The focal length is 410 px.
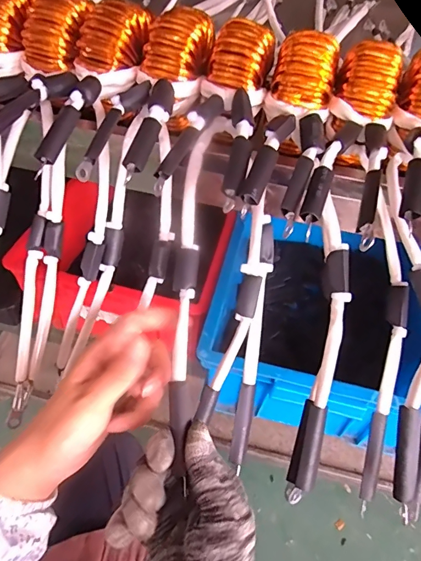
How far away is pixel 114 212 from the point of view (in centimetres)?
34.6

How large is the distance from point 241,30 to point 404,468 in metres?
0.344

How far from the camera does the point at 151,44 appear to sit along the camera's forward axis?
12.93 inches

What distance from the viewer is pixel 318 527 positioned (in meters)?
1.043

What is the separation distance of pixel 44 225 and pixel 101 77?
0.131 metres

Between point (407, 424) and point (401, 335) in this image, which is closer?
point (407, 424)

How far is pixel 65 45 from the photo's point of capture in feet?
1.136

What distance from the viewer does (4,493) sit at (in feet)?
0.877

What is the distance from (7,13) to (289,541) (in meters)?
1.161

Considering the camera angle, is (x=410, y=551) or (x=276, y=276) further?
(x=410, y=551)

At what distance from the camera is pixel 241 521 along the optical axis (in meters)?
0.239

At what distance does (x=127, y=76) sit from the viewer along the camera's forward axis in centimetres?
34.3

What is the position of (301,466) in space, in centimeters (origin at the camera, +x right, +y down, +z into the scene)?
(6.6, 13.5, 29.7)

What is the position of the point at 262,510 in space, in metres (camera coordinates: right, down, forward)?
(0.135, 0.596, 1.062)

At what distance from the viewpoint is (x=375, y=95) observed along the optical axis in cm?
32.0

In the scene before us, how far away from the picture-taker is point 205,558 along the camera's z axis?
0.227 meters

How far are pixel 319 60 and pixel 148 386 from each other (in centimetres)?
28.0

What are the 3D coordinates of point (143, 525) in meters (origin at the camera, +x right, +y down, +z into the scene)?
(-0.040, 0.146, 0.244)

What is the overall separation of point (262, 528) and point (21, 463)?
964 mm

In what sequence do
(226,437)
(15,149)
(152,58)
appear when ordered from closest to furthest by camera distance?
(152,58)
(15,149)
(226,437)

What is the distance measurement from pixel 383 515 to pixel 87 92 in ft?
3.907

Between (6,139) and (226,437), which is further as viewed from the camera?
(226,437)

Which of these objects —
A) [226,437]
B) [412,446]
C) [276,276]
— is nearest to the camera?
[412,446]
